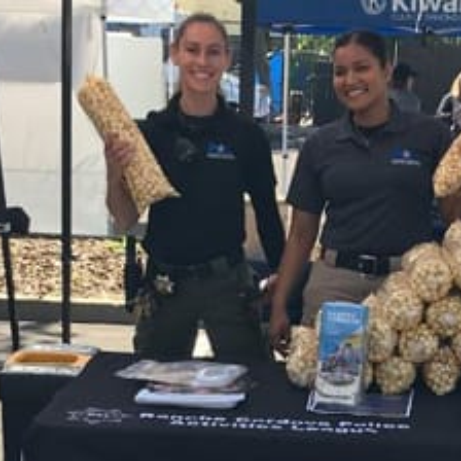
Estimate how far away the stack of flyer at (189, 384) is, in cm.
274.7
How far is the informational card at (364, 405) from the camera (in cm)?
262.7
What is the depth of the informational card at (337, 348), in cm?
259.2
